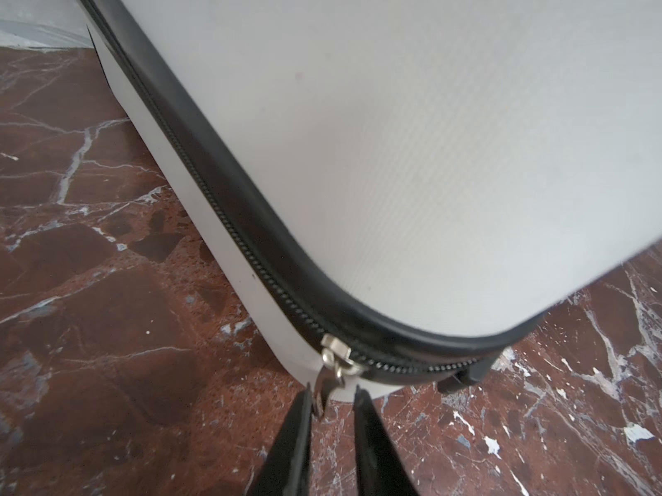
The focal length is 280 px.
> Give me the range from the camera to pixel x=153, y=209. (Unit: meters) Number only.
0.210
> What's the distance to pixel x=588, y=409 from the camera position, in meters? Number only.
0.210
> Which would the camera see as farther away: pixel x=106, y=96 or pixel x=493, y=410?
pixel x=106, y=96
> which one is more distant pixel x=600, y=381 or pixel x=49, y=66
pixel x=49, y=66
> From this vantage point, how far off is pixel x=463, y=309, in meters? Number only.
0.066
